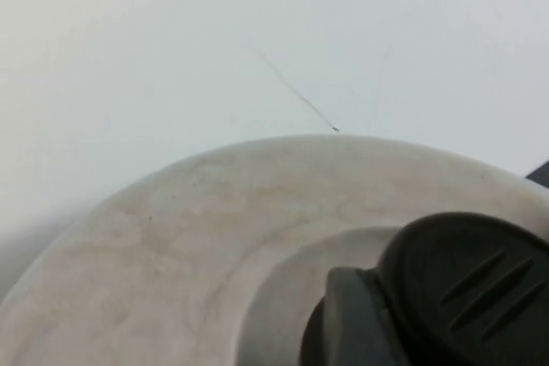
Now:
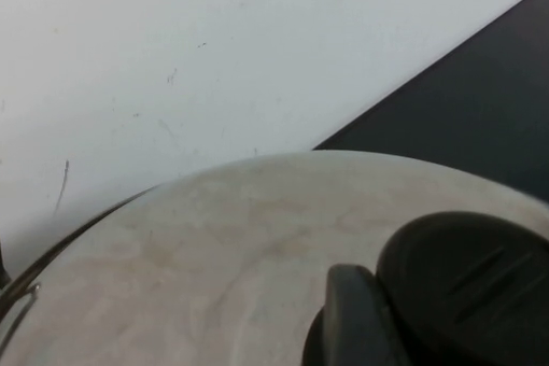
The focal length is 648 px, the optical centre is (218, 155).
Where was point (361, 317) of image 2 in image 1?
on the gripper
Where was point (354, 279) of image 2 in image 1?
on the gripper
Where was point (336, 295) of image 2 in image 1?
on the gripper
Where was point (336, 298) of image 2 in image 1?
on the gripper
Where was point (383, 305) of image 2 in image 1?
on the gripper
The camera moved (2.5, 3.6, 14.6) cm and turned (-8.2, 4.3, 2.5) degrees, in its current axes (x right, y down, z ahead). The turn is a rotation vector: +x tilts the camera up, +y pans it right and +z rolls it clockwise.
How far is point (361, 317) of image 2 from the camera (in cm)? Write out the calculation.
Same point in image 1: it moves with the camera, so can't triangulate
Estimated depth ~ 9.1 cm
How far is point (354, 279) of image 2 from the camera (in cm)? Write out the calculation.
Same point in image 1: it moves with the camera, so can't triangulate
Estimated depth ~ 10.4 cm
